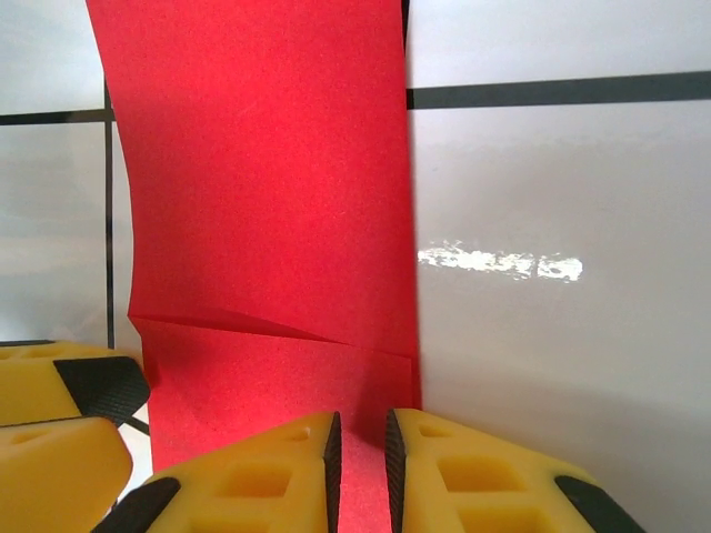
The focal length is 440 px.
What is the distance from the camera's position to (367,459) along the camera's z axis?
0.326 feet

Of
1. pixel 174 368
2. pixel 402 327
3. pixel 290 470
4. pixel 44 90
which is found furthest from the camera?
pixel 44 90

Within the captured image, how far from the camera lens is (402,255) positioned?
90mm

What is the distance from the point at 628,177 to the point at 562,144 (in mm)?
11

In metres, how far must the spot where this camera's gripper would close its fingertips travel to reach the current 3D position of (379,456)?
0.009

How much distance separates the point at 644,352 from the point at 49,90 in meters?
0.19

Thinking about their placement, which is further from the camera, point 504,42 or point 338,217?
point 338,217

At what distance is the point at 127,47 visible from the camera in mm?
127

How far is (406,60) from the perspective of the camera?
8.6cm

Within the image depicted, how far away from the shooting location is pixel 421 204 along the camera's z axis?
87 mm

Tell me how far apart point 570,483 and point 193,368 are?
0.10 metres

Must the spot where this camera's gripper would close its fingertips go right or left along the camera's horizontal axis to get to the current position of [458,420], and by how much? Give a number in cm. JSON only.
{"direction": "right", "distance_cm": 1.9}

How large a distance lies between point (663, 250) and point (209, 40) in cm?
11.0

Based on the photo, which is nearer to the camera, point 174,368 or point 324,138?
point 324,138

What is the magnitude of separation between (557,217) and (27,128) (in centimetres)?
18.8

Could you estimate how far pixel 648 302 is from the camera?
0.227 feet

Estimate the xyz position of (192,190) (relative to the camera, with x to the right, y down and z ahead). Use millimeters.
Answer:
(-45, -22, 120)

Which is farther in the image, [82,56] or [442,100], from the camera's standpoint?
[82,56]

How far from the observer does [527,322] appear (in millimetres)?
79

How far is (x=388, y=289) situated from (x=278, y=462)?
0.131ft

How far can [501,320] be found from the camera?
0.267ft

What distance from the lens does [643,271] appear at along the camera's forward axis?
0.227 ft

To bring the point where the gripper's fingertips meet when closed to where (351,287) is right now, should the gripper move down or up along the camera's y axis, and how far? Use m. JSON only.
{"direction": "up", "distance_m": 0.031}

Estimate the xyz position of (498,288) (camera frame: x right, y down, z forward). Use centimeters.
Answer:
(2.7, 0.3, 8.1)

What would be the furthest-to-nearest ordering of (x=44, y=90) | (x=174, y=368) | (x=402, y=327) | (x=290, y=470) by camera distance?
(x=44, y=90)
(x=174, y=368)
(x=402, y=327)
(x=290, y=470)

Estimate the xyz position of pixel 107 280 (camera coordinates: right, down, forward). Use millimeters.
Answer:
(-84, 3, 147)

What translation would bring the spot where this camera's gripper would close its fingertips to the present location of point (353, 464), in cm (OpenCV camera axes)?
(-0.2, 1.1, 0.9)
